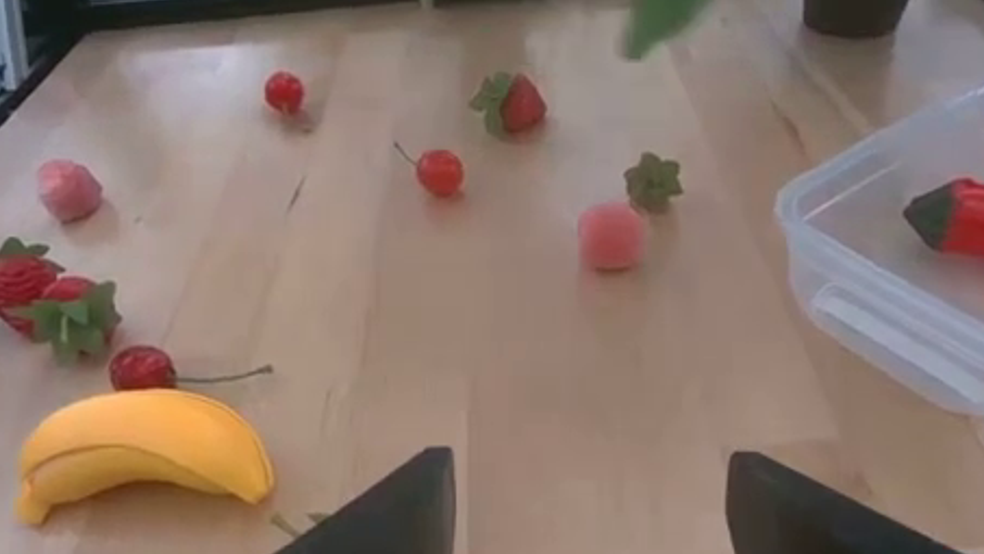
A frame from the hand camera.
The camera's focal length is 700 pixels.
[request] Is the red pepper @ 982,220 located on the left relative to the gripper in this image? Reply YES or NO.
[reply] NO
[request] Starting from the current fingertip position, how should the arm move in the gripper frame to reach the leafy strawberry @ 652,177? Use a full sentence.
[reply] Travel 54 mm to the right, 30 mm up and 270 mm forward.
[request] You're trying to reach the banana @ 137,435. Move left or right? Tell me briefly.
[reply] Easy: left.
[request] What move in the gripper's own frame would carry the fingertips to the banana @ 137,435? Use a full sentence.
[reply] Move the gripper 145 mm to the left, 47 mm down and 127 mm forward.
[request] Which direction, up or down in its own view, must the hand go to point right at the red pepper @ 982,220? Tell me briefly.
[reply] Should be up.
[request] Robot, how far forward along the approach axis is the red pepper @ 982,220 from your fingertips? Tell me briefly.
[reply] Estimated 213 mm.
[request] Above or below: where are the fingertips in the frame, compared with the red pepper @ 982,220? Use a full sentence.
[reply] In the frame, the fingertips are below the red pepper @ 982,220.
